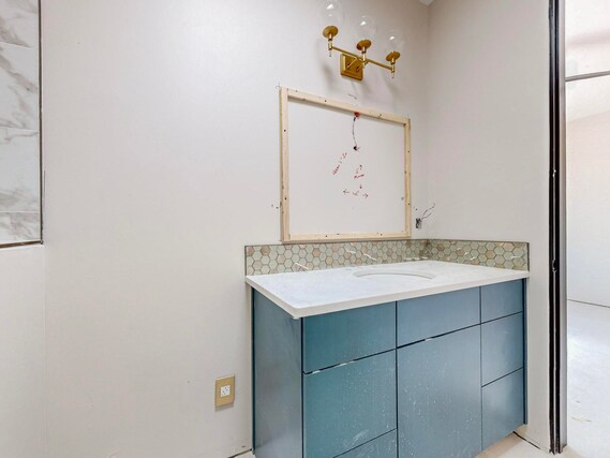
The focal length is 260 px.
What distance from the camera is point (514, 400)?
134 cm

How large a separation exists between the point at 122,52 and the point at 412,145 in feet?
5.53

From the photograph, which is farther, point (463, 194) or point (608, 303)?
point (608, 303)

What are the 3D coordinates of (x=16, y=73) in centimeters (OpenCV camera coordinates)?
(-102, -55, 86)

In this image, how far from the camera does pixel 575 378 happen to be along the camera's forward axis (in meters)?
1.83

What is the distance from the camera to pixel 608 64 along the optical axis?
7.60 ft

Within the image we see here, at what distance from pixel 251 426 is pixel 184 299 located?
0.71m

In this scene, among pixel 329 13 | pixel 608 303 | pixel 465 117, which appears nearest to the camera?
pixel 329 13

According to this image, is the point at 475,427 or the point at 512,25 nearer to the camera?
the point at 475,427

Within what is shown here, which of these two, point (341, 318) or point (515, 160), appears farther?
point (515, 160)

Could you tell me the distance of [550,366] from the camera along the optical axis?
132 cm

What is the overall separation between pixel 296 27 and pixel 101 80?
1.00m

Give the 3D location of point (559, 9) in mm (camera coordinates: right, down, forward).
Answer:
(1203, -1047, 1316)

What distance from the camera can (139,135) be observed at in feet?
3.47

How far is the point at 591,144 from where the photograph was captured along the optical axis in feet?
11.2

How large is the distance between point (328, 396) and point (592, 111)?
4.58 metres

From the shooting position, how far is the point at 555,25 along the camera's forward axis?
4.33ft

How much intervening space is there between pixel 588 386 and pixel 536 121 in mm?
1679

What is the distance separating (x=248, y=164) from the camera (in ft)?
4.18

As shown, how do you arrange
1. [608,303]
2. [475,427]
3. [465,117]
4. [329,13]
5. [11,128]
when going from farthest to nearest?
[608,303] > [465,117] > [329,13] > [475,427] > [11,128]

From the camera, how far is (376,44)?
1662 millimetres

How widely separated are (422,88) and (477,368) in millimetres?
1743

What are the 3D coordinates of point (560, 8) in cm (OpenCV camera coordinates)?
(121, -105, 132)
